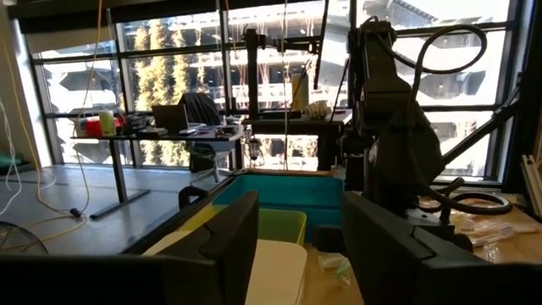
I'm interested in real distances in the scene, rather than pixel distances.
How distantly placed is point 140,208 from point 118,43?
2361 millimetres

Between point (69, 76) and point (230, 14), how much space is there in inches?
100.28

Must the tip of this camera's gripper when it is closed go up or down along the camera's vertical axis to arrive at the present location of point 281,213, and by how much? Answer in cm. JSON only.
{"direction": "down", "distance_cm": 8.3}

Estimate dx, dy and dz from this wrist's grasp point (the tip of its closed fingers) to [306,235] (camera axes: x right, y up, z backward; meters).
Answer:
(0.049, -0.128, -0.389)

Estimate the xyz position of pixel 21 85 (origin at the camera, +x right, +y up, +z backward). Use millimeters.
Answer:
(-3597, 989, -3877)

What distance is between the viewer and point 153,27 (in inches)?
139.03

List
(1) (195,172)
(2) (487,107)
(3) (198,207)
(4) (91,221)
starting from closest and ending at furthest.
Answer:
(3) (198,207)
(4) (91,221)
(2) (487,107)
(1) (195,172)

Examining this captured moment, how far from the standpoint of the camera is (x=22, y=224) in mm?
2471

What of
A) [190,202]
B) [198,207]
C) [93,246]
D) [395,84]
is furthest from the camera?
[93,246]

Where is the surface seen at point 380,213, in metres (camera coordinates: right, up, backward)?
(0.033, -0.018, -0.084)

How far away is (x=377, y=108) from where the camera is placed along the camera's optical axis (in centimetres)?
35.2

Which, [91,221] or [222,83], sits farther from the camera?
[222,83]

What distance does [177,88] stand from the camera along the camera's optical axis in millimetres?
3635

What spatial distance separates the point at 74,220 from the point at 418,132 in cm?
308.9

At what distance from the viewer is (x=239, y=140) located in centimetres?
245.9

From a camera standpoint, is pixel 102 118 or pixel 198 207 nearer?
pixel 198 207

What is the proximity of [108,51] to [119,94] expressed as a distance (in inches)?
22.79

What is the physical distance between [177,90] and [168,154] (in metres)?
0.912

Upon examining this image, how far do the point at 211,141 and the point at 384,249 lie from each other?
80.07 inches

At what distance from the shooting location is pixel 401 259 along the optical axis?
64mm

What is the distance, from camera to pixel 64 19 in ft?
12.162

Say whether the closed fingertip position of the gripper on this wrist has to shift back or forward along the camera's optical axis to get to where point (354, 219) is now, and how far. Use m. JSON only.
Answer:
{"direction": "back", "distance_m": 0.020}

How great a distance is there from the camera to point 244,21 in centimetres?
329.7

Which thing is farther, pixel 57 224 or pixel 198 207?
pixel 57 224

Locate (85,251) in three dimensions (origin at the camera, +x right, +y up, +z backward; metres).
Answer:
(-1.422, -0.724, -2.047)

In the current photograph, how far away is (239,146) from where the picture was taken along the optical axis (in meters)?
2.455

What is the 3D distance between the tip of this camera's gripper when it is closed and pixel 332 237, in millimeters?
235
